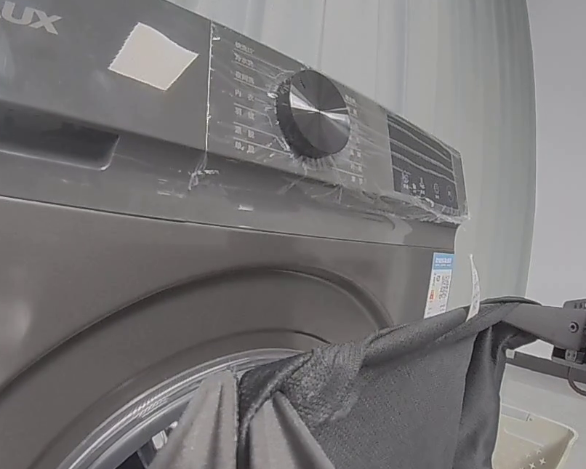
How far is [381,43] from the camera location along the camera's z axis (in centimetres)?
110.1

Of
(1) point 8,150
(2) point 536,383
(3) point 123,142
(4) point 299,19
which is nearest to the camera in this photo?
(1) point 8,150

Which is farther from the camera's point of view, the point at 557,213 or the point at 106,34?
the point at 557,213

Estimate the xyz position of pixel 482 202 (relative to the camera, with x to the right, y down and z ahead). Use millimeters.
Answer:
(869, -128, 1664)

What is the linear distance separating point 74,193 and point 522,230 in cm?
242.5

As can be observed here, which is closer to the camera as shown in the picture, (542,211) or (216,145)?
(216,145)

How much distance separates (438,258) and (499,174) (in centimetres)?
166.3

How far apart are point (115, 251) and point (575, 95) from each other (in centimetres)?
275.5

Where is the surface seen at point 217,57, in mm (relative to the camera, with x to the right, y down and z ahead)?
(-42, -101, 198)

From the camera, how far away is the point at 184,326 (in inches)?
8.63

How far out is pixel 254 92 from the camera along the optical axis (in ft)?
0.71

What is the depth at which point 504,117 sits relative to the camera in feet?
6.00

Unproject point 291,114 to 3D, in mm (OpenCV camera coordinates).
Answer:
(0, -72, 221)

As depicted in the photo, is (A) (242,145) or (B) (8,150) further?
(A) (242,145)

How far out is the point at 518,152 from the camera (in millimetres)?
1975

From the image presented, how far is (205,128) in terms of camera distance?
0.19 metres

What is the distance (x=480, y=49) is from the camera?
162.2cm

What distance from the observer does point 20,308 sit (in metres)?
0.14

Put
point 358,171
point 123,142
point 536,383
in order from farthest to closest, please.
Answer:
point 536,383 > point 358,171 > point 123,142

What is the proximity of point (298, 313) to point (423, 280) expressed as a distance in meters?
0.18

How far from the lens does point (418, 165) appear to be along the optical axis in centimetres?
36.2

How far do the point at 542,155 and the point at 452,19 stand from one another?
1.24m

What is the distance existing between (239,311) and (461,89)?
5.182 feet
